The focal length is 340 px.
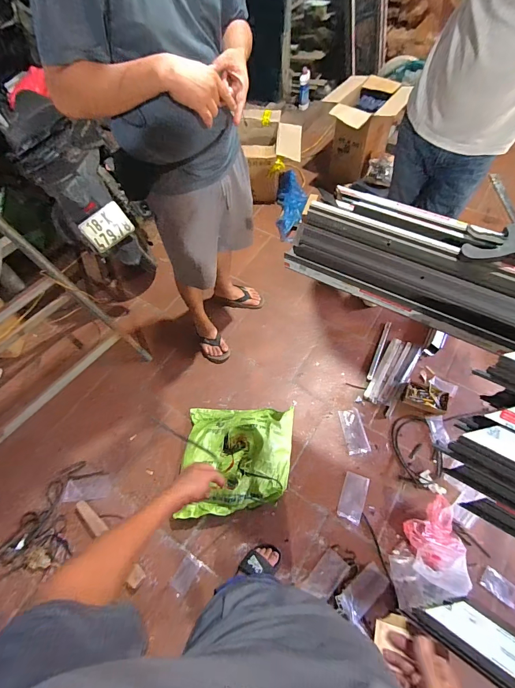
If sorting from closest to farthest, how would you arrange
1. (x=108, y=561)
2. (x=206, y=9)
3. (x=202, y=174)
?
(x=108, y=561), (x=206, y=9), (x=202, y=174)

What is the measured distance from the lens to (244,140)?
2221 mm

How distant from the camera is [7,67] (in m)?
1.871

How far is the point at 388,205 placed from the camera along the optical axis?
81.4 centimetres

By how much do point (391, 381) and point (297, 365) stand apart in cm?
43.7

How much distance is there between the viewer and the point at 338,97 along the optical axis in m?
2.033

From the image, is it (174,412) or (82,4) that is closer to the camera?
(82,4)

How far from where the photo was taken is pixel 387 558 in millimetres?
1222

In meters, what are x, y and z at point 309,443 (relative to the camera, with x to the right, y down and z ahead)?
(0.225, 0.428, 1.460)

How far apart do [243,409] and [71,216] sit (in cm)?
121.7

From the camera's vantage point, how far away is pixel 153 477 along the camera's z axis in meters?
1.414

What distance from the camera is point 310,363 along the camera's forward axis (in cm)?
166.2

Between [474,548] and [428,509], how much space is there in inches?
8.37

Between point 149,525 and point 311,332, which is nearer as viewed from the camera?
point 149,525

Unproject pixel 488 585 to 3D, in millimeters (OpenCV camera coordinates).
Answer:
(816, 855, 1203)

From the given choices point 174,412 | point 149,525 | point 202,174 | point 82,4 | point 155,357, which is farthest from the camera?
point 155,357

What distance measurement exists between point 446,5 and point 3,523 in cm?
230.2

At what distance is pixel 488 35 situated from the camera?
84.5 centimetres

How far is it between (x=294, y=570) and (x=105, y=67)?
5.060ft

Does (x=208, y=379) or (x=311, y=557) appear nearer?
(x=311, y=557)

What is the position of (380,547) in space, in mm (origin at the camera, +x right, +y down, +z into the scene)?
(452, 749, 1251)

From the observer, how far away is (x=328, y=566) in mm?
1220

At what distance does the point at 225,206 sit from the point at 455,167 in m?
0.764
